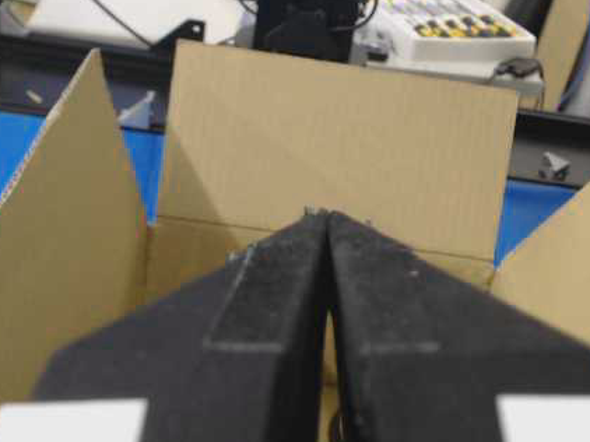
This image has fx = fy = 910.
Of the spot at (x=466, y=123) and the spot at (x=104, y=390), nearest the camera position is the spot at (x=104, y=390).
The 3D distance between the spot at (x=466, y=123) and the spot at (x=448, y=438) comes to 35.9 cm.
Judging by eye, the spot at (x=543, y=350) is 9.5 cm from the camera.
Of the pair the spot at (x=231, y=277) and the spot at (x=448, y=438), the one farther out is the spot at (x=231, y=277).
In this image, the depth of the spot at (x=248, y=276) is roughly 12.1 cm.
The spot at (x=543, y=350) lies at a distance from the spot at (x=231, y=277) of about 4.4 cm.
Relative to the camera, the spot at (x=260, y=287) sits at a depth of 11.8 cm.
